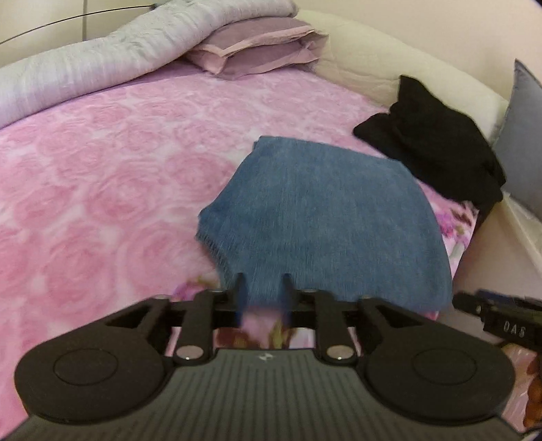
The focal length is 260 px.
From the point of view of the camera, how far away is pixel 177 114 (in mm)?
471

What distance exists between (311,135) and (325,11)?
2.865 ft

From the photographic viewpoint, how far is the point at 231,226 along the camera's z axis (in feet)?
0.782

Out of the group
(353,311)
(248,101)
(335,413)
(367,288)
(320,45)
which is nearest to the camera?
(335,413)

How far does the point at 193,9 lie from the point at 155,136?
0.520 m

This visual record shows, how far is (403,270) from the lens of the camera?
8.92 inches

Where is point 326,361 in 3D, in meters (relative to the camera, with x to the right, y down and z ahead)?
(0.015, 0.037, 0.059)

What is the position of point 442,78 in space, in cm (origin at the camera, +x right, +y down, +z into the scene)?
(53.0, -43.9, 57.3)

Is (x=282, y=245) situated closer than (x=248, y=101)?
Yes

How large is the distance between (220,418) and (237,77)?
2.648ft

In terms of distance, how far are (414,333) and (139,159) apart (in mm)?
401

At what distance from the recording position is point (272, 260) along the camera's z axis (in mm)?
220

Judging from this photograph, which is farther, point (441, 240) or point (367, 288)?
point (441, 240)

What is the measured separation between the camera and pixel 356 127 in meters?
0.527

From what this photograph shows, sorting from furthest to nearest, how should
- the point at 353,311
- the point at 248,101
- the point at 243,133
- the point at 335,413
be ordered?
the point at 248,101 → the point at 243,133 → the point at 353,311 → the point at 335,413

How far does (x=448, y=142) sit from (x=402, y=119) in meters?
0.146

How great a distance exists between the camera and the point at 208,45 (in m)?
0.620

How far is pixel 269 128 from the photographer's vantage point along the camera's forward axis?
0.482 meters

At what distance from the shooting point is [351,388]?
48 millimetres

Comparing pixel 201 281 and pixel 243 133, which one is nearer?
pixel 201 281

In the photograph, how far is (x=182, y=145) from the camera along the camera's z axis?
1.300ft

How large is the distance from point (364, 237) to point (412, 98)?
57.3cm

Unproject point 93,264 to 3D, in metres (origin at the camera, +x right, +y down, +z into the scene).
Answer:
(-0.182, 0.045, 0.215)
